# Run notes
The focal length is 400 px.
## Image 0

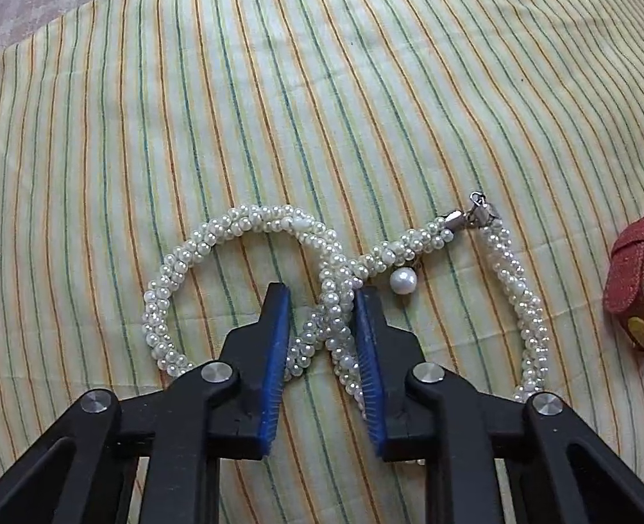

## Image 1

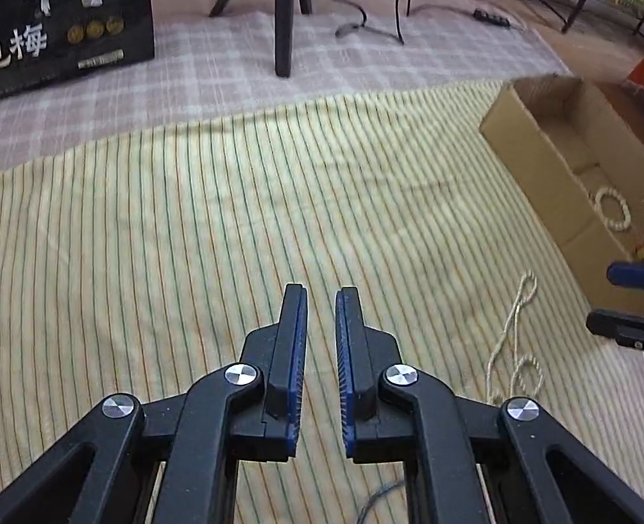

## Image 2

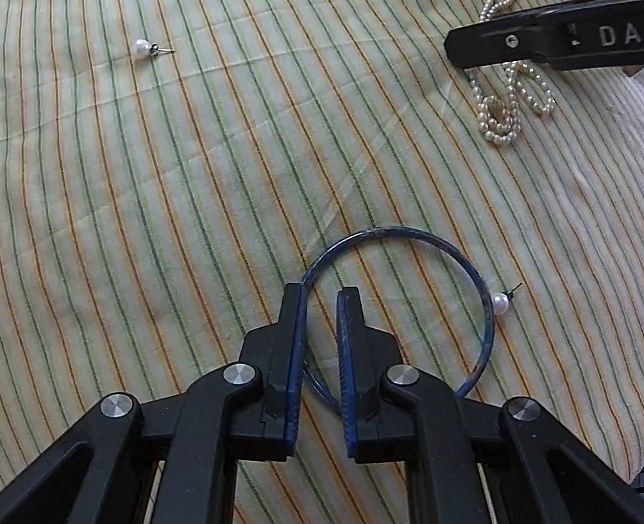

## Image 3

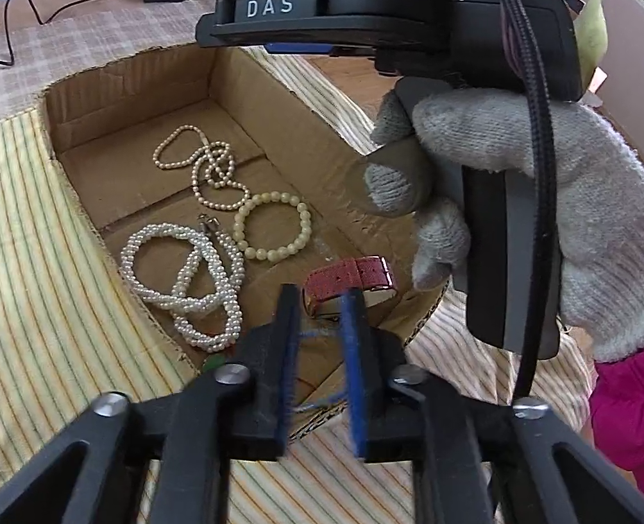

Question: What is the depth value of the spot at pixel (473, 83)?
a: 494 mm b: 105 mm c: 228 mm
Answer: b

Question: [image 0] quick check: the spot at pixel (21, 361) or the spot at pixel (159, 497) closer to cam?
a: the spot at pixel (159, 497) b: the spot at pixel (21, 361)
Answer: a

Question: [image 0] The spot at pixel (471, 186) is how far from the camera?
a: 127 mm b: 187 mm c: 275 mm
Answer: a

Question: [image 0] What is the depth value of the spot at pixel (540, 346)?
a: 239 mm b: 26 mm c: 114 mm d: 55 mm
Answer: c

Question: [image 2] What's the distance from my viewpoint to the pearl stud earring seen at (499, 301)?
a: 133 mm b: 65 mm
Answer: a

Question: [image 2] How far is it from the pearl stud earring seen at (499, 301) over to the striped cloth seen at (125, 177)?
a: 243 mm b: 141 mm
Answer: b

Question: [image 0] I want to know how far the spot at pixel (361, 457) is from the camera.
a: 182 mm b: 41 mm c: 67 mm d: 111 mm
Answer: d

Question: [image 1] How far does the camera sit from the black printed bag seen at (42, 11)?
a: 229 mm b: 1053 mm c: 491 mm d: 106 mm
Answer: a

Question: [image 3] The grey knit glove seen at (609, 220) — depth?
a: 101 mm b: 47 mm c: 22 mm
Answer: a

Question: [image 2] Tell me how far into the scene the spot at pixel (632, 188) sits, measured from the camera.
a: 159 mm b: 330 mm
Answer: a

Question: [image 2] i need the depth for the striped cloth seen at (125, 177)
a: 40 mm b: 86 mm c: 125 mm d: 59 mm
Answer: c

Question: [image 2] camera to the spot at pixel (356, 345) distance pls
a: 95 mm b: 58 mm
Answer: a

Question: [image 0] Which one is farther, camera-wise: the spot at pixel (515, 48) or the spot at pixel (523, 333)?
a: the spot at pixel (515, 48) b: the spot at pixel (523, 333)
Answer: a

